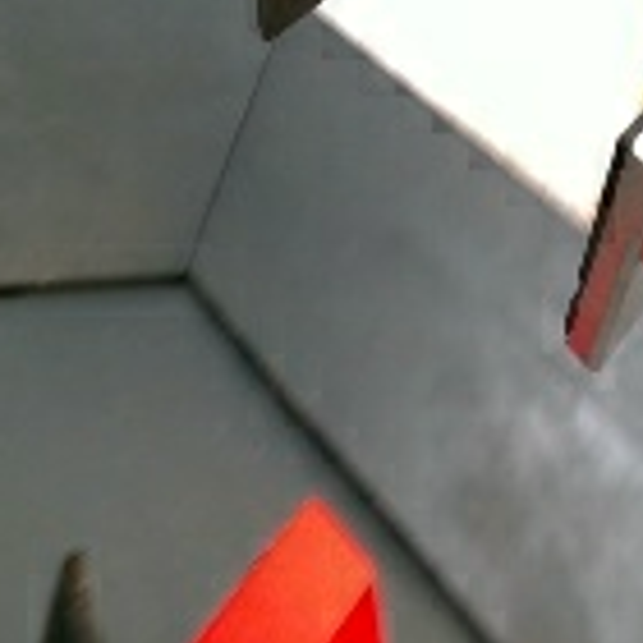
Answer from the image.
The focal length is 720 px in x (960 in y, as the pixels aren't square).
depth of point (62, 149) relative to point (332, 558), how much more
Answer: 26.1 centimeters.
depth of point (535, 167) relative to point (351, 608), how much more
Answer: 40.7 centimeters.
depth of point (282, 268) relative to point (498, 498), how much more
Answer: 9.1 centimeters.
